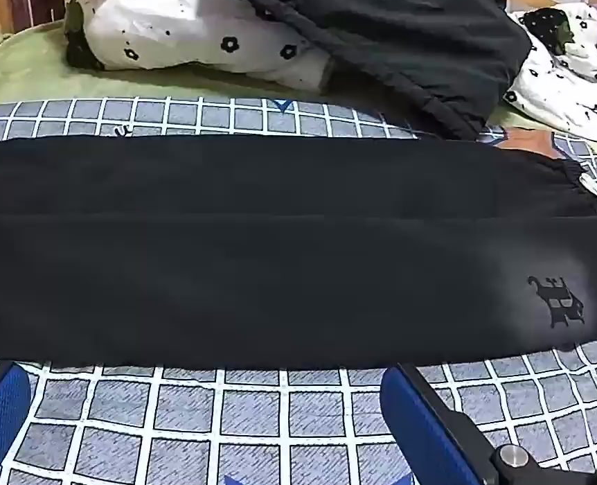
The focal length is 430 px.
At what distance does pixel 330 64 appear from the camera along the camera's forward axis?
0.623m

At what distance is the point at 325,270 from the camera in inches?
13.11

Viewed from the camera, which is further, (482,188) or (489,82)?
(489,82)

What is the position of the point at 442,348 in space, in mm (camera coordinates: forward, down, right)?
(306, 78, 112)

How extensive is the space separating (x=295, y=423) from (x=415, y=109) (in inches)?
20.08

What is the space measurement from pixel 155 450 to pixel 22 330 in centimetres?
13.4

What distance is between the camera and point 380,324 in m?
0.310

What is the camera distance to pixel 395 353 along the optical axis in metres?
0.297

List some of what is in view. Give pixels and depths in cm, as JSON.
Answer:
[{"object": "checked grey blanket", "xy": [145, 456], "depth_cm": 21.4}]

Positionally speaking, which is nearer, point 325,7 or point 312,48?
point 325,7

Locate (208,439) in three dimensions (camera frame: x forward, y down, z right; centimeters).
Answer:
(23.0, 11.7, -4.9)

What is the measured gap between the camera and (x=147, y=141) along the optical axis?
0.457 m

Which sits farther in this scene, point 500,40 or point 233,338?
point 500,40

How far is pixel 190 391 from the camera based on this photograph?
253 mm

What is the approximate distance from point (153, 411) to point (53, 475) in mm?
75

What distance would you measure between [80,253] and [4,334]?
8.9cm

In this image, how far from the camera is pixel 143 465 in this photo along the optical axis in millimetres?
210

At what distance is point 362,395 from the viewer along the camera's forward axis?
27.1 centimetres
